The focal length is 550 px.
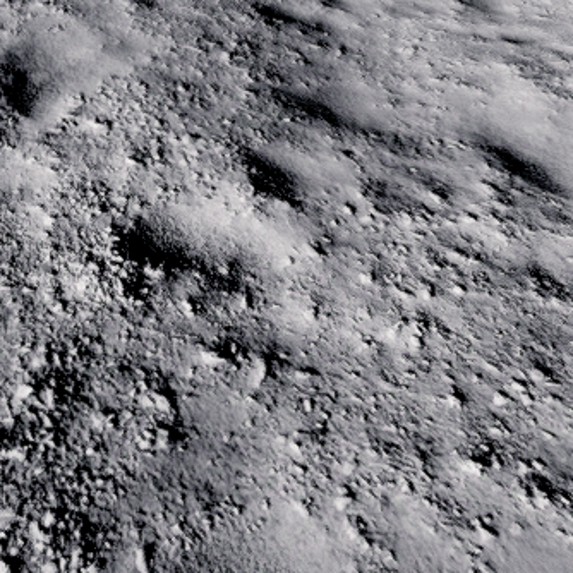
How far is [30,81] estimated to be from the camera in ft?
15.3

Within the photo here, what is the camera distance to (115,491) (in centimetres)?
233

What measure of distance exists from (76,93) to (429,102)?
316 cm

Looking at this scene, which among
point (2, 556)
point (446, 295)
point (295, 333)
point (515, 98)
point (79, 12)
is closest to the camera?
point (2, 556)

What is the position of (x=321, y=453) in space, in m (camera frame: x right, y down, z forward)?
(0.16, 0.72, 2.49)

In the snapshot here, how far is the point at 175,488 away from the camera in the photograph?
2.35m

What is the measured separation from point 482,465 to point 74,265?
8.10ft

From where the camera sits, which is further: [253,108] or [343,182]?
[253,108]

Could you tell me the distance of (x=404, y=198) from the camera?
392 cm

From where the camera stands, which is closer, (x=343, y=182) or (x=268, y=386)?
(x=268, y=386)

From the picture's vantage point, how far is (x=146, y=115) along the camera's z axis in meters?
4.34

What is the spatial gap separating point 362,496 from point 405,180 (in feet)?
8.11

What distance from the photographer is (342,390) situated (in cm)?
275

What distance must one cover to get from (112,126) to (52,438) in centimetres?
261

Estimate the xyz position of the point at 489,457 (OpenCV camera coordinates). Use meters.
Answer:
(0.90, 0.74, 2.47)

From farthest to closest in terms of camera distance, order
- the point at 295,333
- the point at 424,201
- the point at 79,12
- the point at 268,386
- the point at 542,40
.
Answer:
the point at 542,40 → the point at 79,12 → the point at 424,201 → the point at 295,333 → the point at 268,386

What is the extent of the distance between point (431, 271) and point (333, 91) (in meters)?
2.44

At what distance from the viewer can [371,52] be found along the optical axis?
581cm

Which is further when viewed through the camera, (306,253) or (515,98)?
(515,98)

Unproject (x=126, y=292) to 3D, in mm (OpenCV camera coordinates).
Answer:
(-914, 23, 3190)

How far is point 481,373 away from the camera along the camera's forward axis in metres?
2.82

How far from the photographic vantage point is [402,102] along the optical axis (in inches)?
197

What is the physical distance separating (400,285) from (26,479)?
84.0 inches
